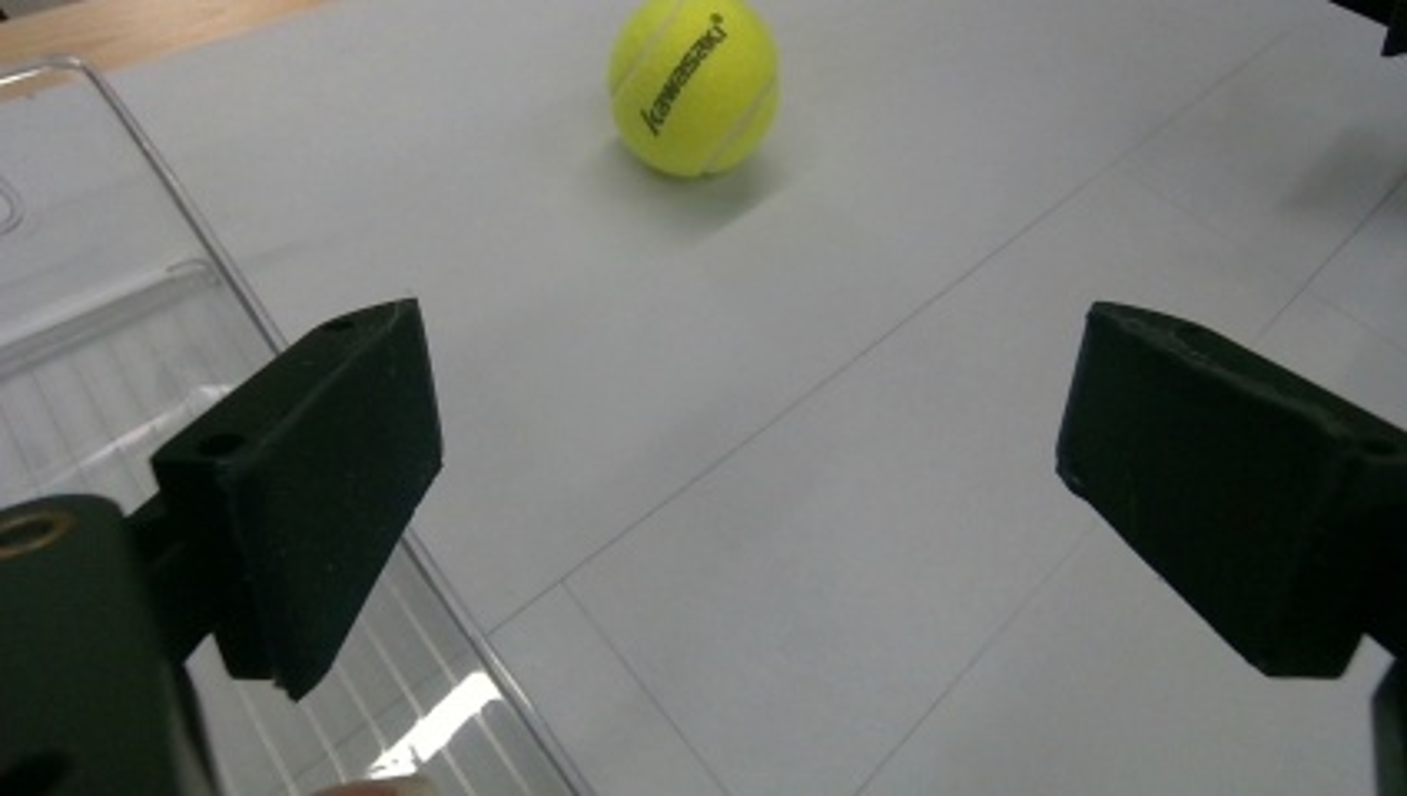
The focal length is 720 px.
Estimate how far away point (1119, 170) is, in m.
0.327
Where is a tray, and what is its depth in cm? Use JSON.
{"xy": [101, 333], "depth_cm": 21.8}
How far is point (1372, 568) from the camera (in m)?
0.063
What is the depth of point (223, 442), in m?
0.065
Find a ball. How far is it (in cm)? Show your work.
Location: (695, 84)
Edge pixels: (612, 89), (778, 89)
Apparent span = 778 − 612 = 166 px
Real span ≈ 6.0 cm
Depth = focal length × real span / apparent span = 720 × 6.0 / 166 = 26.0 cm
